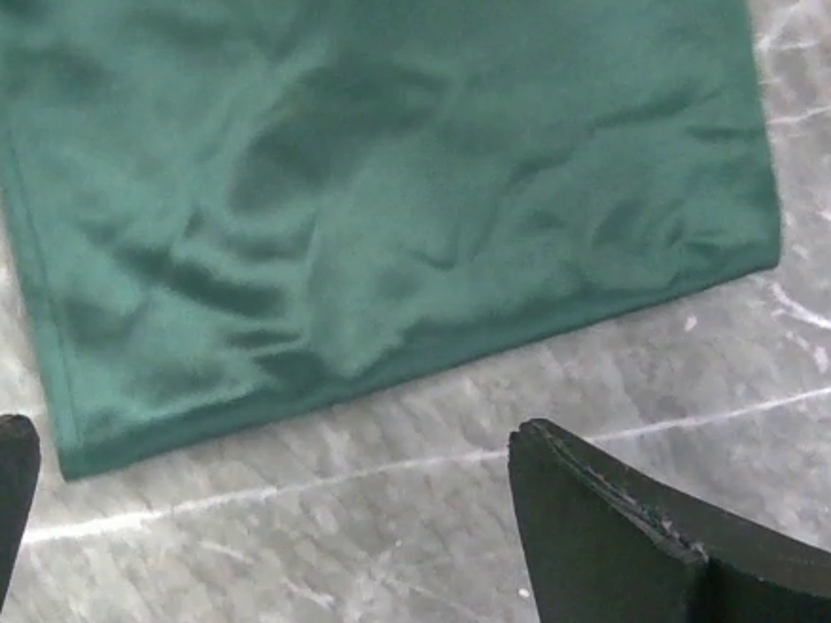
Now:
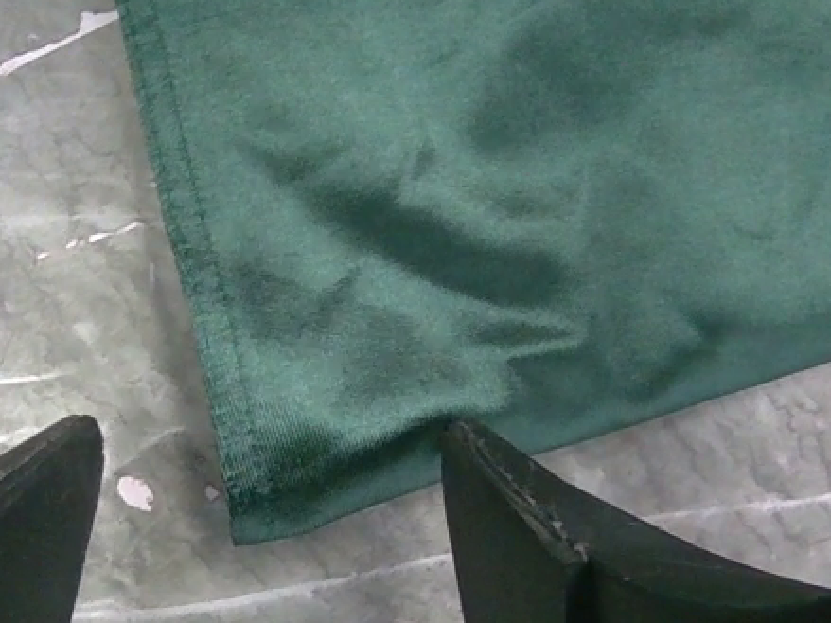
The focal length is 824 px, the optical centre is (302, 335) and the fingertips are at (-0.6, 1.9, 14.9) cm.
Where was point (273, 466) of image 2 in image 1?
[88, 429]
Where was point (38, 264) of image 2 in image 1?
out of view
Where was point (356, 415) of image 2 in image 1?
[146, 396]
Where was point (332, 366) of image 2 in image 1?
[128, 363]
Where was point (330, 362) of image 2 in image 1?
[127, 361]
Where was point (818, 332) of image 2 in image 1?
[485, 330]
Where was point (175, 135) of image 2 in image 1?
[23, 213]
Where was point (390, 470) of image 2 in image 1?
[172, 431]
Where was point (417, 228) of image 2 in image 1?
[189, 270]
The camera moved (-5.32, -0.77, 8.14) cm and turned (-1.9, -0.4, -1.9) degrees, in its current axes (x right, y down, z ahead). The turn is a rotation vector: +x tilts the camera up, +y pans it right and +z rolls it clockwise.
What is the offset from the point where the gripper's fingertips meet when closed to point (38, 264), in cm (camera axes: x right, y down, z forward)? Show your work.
Same point in image 1: out of view, so can't triangulate
Depth by eye ≈ 15.9 cm
Right of the camera = (x - centre x) × depth / focal length = (38 - 302) × 15.9 / 824 = -5.1 cm
Down from the camera = (y - centre y) × depth / focal length = (264 - 335) × 15.9 / 824 = -1.4 cm
From the fingertips = (right, down, depth) - fingertips = (-5.1, -1.4, 15.9) - (-0.6, 1.9, 14.9) = (-4.5, -3.3, 1.0) cm
Between the fingers? no
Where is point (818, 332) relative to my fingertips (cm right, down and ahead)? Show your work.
Same point in image 1: (485, 330)
Lens distortion: small
Without the rotation = (485, 330) rotated by (1.9, 0.4, 1.9) degrees = (492, 309)
Parallax in x = 492 - 818 = -326 px
Pixels from centre = 492 - 302 = 190 px
Depth = (focal length × move right - pixels from centre × move ahead) / parallax = (824 × (-5.32) - 190 × 8.14) / (-326) = (-4383.68 - 1546.6) / (-326) = -5930.28 / (-326) = 18.2 cm
Right of the camera = (x - centre x) × depth / focal length = (818 - 302) × 18.2 / 824 = 11.4 cm
Down from the camera = (y - centre y) × depth / focal length = (332 - 335) × 18.2 / 824 = -0.1 cm
From the fingertips = (right, down, depth) - fingertips = (11.4, -0.1, 18.2) - (-0.6, 1.9, 14.9) = (12.0, -2.0, 3.3) cm
Between the fingers? no
